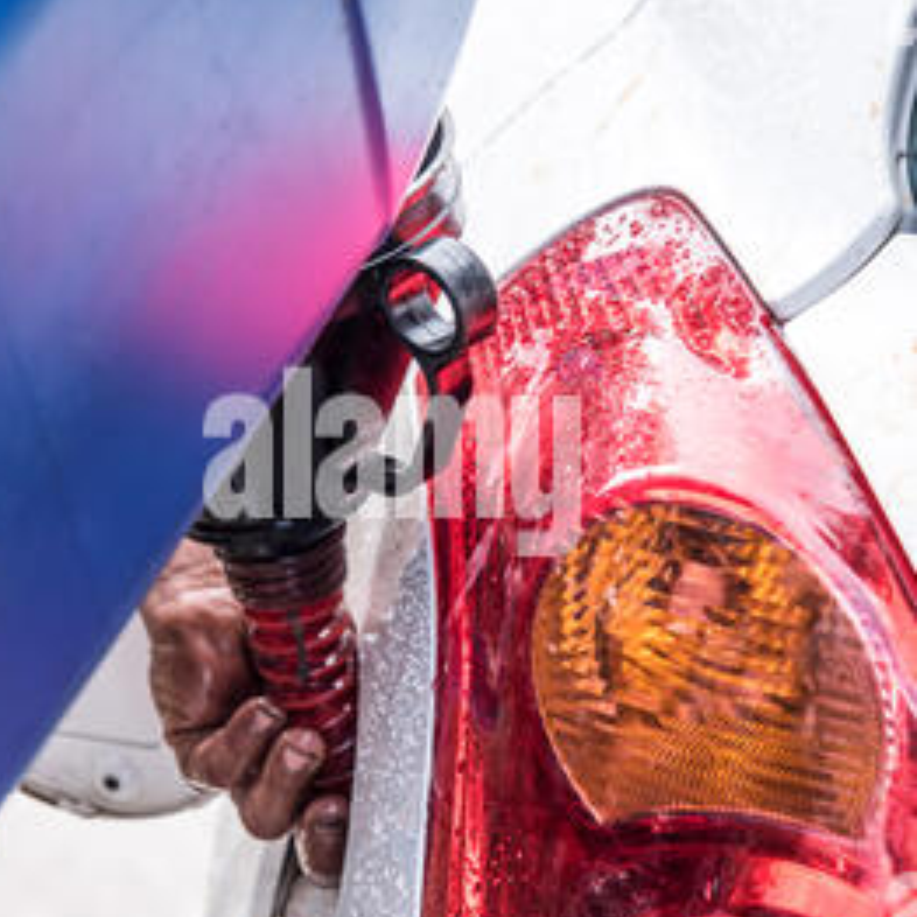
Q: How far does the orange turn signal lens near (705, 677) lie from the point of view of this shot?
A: Around 906 mm.
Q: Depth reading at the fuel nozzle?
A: Around 997 mm.
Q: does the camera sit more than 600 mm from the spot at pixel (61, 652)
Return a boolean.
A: True
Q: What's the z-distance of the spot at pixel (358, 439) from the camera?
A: Around 1004 mm.
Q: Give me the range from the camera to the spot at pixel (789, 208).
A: Around 961 mm.
